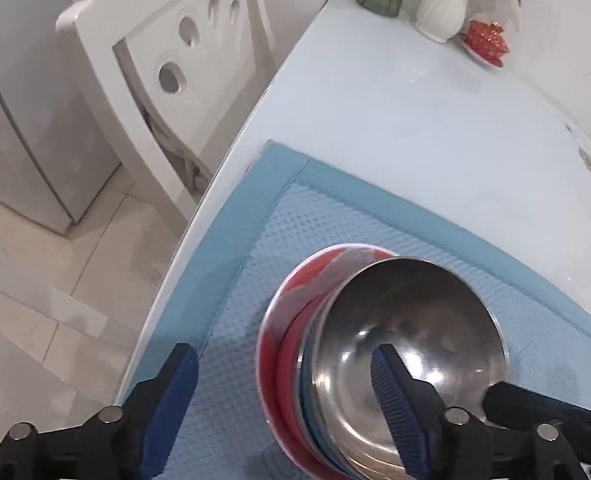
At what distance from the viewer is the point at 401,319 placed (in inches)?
6.19

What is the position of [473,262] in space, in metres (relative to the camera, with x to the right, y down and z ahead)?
(0.153, 0.017, 0.257)

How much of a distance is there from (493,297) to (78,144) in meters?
0.894

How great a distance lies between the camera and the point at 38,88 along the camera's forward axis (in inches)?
18.47

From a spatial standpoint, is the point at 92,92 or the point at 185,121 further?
the point at 185,121

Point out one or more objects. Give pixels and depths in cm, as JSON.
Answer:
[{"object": "counter", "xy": [420, 108], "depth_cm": 35.3}, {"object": "red-and-white plate", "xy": [285, 302], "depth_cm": 14.2}]

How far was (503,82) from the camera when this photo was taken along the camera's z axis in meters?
0.485

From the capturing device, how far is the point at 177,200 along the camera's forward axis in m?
0.280

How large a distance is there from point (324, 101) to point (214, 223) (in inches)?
7.07

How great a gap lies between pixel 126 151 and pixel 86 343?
76.3 centimetres

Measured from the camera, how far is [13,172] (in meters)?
0.528

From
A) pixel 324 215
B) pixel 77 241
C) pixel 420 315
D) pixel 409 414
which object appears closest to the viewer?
pixel 409 414

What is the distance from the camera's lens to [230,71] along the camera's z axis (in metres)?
0.351

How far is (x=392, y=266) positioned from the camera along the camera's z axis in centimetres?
14.9

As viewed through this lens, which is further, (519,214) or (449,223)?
(519,214)

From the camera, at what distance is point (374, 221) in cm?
24.9

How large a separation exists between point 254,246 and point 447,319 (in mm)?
128

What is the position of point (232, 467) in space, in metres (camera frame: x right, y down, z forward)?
(-0.035, 0.132, 0.158)
